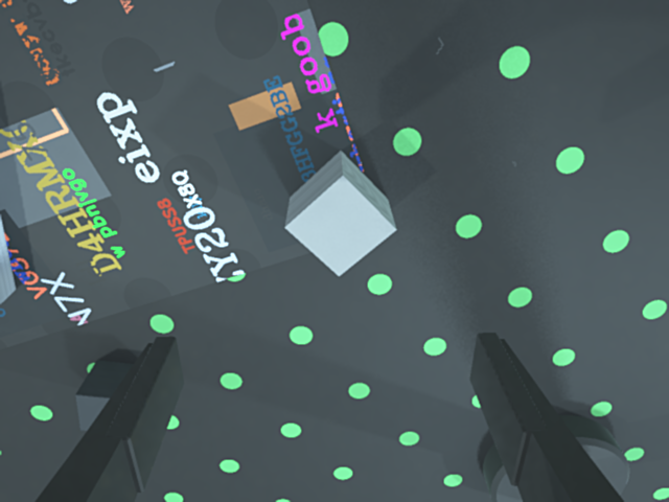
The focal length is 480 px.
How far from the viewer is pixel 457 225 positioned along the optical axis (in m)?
0.242

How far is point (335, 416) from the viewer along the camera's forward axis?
12.06 inches

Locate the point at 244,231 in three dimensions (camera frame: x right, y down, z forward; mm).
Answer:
(-46, -10, 242)

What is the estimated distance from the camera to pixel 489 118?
0.217 m

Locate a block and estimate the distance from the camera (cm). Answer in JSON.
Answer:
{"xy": [340, 214], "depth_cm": 20.1}

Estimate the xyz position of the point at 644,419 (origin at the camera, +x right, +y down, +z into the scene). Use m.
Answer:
(0.202, 0.110, 0.312)

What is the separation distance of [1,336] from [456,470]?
29.9 centimetres

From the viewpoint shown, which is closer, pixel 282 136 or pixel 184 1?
pixel 184 1

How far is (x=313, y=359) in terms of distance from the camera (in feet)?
0.929

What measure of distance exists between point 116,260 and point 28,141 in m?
0.068

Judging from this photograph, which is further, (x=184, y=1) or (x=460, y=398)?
(x=460, y=398)

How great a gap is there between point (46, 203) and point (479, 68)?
0.694 feet

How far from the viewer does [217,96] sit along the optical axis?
21.0 cm

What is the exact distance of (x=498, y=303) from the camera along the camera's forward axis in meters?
0.266

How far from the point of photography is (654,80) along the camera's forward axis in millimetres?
210

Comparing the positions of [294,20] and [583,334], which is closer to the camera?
[294,20]

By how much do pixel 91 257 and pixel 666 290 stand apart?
12.17 inches

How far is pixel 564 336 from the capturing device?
0.911ft
